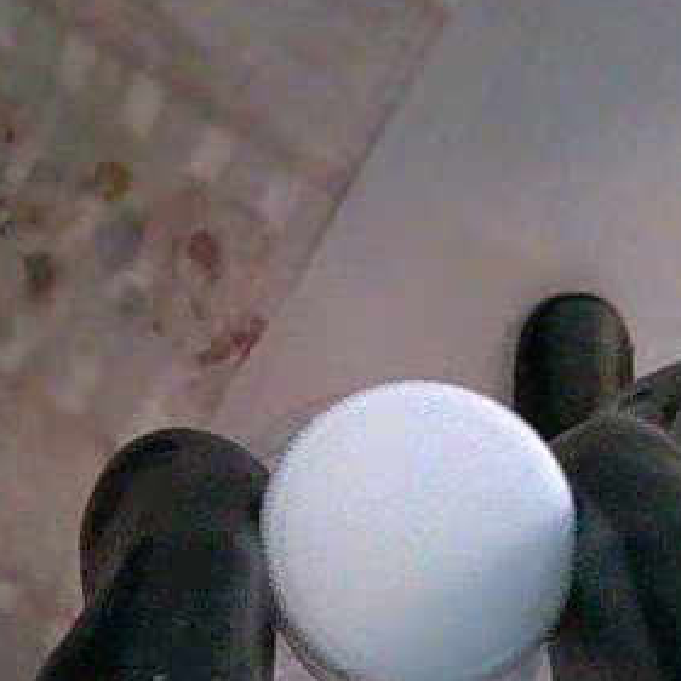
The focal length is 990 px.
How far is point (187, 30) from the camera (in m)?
0.603
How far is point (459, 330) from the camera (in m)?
0.622
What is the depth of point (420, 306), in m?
0.622
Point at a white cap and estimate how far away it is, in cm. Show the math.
Location: (415, 507)
Edge pixels: (265, 540), (573, 540)
Size in pixels = 573 - 265 = 308 px
Actual size ≈ 2.6 cm
Distance from the camera = focal length × actual size / size in pixels = 990 × 2.6 / 308 = 8.4 cm
